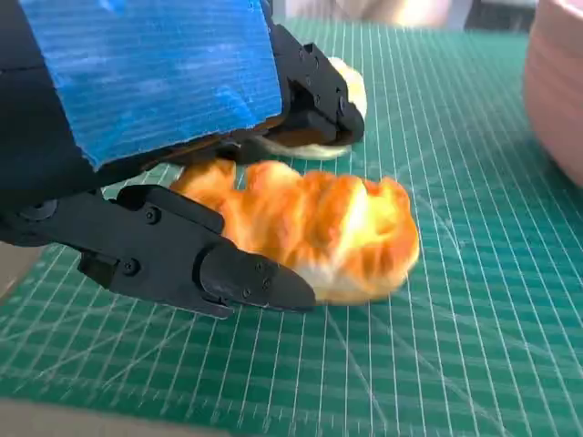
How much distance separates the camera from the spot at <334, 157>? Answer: 24.2 cm
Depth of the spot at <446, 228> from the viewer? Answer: 20.1 cm
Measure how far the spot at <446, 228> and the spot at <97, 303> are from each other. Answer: 18.3 cm
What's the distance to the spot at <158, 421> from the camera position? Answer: 12.8 cm
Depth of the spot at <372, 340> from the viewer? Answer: 15.3 cm
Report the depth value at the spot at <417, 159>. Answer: 24.5 cm
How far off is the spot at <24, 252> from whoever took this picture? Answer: 17.7 cm
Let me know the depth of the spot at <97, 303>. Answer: 15.9 cm
